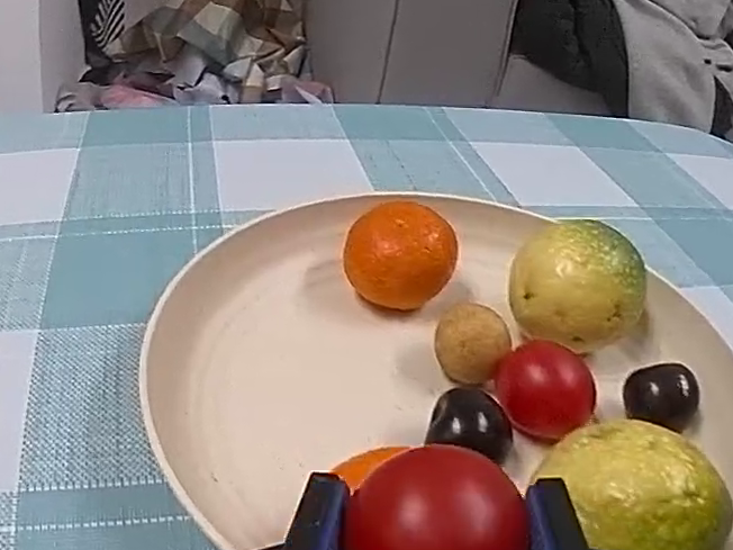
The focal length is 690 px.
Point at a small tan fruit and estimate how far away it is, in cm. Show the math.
Pixel: (469, 339)
Endpoints: (446, 373), (492, 311)
Size in pixels = sqrt((492 - 446)**2 + (373 - 311)**2) = 77 px
Physical size ~ 2.5 cm
Distance = focal length * physical size / size in pixels = 690 * 2.5 / 77 = 22.4 cm
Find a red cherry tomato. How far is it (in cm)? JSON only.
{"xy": [439, 522], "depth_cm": 10.4}
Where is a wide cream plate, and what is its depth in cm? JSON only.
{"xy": [275, 375], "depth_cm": 21.7}
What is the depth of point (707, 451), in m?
0.214
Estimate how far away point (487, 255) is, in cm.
28.2
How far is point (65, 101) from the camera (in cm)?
110.0
